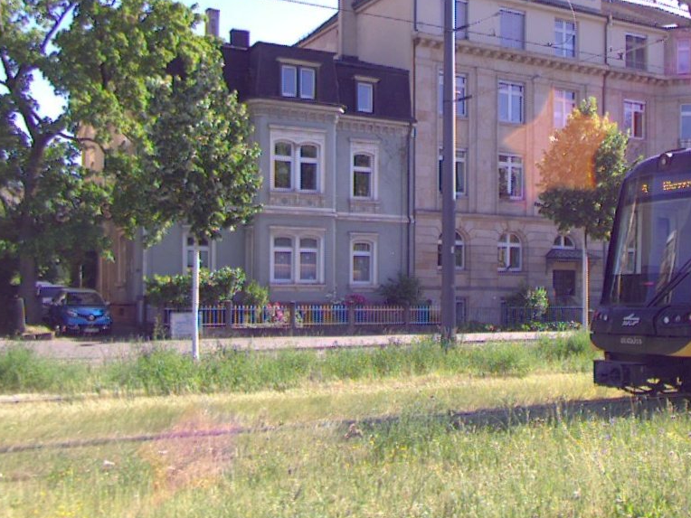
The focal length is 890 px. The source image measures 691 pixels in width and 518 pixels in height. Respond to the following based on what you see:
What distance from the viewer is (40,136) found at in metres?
33.1

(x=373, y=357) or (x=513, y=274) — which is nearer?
(x=373, y=357)

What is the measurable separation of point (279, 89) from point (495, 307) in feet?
50.1

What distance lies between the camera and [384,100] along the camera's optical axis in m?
42.2

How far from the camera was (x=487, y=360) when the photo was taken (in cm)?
1645

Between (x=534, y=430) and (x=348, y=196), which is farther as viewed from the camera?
(x=348, y=196)

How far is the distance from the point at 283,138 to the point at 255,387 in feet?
92.3

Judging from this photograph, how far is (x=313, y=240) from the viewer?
39.2 metres

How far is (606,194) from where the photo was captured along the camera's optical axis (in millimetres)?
12443

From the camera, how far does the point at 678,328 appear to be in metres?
10.6

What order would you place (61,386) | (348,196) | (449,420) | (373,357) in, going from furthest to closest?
(348,196) > (373,357) > (61,386) > (449,420)

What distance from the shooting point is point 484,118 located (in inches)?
1758

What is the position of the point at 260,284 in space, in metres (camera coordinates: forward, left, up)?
(36.28, 3.34, -0.98)

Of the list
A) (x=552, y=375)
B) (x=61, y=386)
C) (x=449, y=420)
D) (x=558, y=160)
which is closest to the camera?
(x=449, y=420)

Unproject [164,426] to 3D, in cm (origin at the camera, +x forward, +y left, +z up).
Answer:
(991, 196, -176)

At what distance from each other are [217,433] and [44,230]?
76.4 feet

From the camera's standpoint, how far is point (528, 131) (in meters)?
45.9

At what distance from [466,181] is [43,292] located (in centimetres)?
2011

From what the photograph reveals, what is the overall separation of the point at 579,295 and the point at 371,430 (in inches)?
188

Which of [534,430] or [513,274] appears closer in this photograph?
[534,430]

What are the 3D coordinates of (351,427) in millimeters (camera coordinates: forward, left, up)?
(9437, -84, -1719)

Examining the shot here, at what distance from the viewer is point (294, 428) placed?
30.9 feet

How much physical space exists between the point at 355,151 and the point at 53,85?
18.9 metres
